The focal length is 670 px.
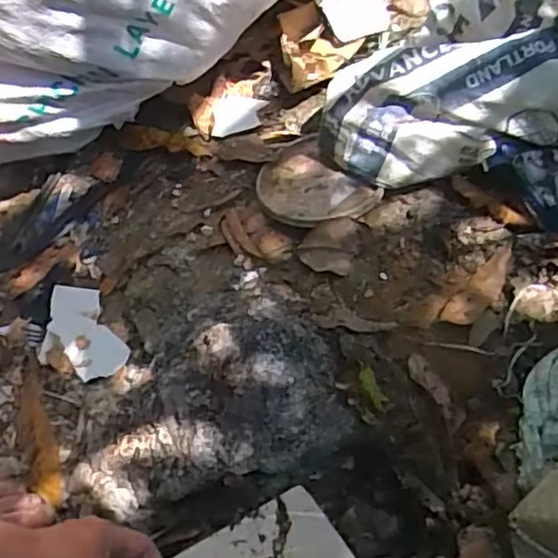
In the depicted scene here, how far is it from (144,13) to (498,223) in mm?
435

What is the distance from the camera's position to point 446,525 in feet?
1.864

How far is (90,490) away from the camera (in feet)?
2.154

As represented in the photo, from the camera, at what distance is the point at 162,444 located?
2.064 feet

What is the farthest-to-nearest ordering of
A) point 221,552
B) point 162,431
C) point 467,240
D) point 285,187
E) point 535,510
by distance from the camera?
point 285,187 > point 467,240 > point 162,431 > point 221,552 > point 535,510

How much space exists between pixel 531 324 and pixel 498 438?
115mm

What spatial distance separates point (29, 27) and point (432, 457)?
56.0cm

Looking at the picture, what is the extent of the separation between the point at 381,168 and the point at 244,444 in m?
0.333

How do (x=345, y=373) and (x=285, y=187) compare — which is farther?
(x=285, y=187)

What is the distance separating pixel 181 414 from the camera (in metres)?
0.627

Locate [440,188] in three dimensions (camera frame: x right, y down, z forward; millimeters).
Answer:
(178, -100, 747)

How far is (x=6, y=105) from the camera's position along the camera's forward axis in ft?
2.395

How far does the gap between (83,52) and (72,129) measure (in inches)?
4.91

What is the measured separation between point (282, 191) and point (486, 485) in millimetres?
383

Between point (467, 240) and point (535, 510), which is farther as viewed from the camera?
point (467, 240)

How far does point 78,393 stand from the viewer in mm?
714

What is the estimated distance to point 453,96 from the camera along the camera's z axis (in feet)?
2.275

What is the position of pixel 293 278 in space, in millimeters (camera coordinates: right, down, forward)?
(15, -1, 720)

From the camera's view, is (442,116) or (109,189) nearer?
(442,116)

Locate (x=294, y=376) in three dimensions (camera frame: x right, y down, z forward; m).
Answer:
(0.014, 0.092, 0.649)

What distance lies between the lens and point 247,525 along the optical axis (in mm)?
546

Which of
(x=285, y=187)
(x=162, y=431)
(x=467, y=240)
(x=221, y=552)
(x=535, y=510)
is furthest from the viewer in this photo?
(x=285, y=187)

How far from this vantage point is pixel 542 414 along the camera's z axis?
0.573 meters
